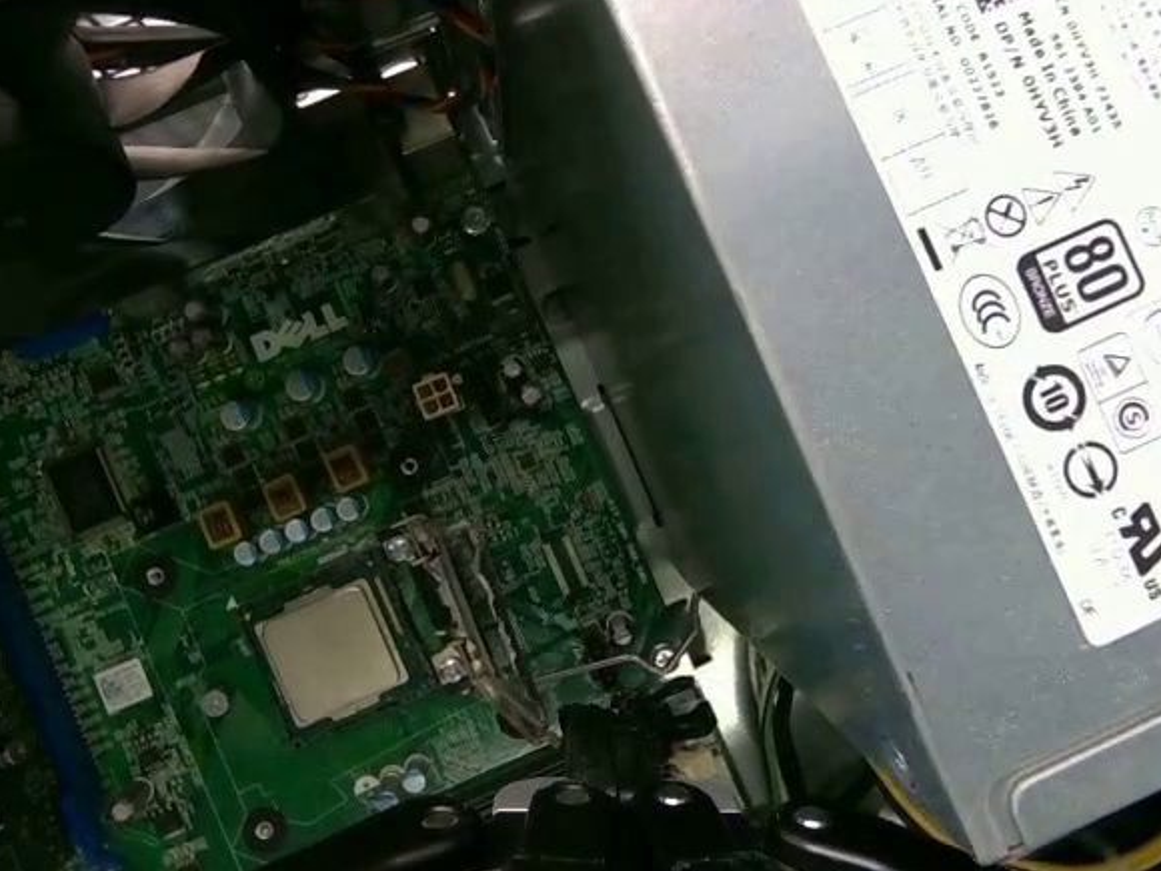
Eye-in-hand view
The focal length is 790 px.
how wide would u say the cpu is
(in inches) Leave out the unit. 1.3
If you stretched a string from the thin metal socket lever located at (607,665) straight to the cpu located at (329,649), how long would it be (inches)? Leave out the unit. 3.0
depth of the grey power supply
(in inches) Leave out the unit. 3.2
